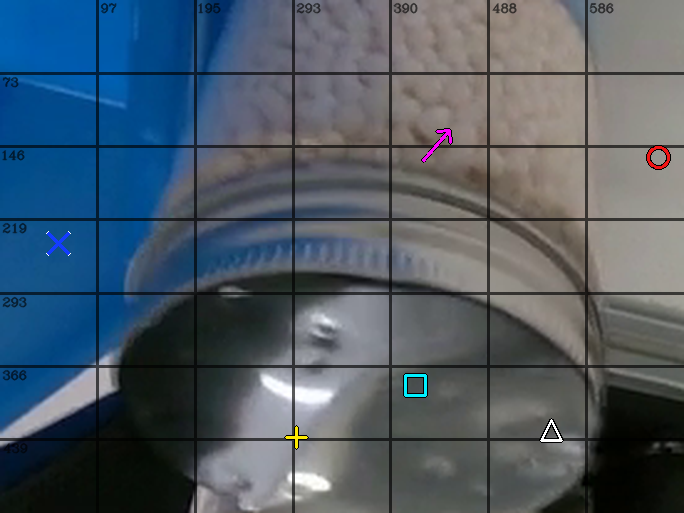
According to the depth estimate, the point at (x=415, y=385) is 106 mm from the camera.
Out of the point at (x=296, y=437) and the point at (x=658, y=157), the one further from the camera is the point at (x=658, y=157).
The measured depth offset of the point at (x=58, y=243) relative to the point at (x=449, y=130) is 143 mm.
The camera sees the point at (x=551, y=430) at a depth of 110 mm.
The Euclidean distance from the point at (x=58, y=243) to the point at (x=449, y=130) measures 164 mm.
